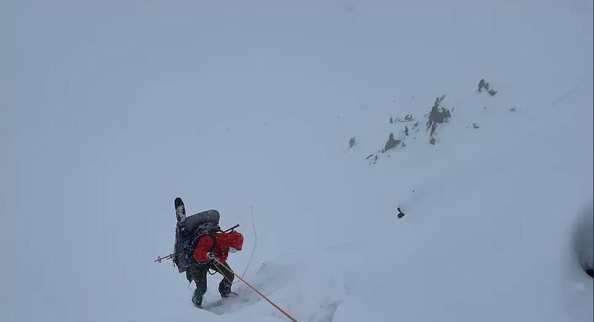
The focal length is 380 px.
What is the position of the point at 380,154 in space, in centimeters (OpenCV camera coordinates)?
(644, -51, 2966)

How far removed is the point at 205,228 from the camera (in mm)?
6543

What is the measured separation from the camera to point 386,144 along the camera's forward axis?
29.6m

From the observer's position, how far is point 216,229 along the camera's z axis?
662 cm

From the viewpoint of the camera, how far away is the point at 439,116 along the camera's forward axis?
25.1 metres

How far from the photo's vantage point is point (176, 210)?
6.41m

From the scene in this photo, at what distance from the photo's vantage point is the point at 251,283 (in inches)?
289

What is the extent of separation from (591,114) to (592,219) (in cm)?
180

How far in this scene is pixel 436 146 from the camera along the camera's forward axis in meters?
23.2

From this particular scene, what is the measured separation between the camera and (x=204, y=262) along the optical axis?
653 centimetres

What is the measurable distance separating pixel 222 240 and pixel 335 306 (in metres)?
2.19

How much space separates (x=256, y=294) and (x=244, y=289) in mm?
475

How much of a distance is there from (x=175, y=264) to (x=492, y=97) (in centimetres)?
2372

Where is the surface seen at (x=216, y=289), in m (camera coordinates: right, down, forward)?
(-1.63, 2.59, 7.72)

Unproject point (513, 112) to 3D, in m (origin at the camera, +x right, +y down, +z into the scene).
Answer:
(10.21, -2.30, 18.05)

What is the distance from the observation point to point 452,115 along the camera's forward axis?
2448cm
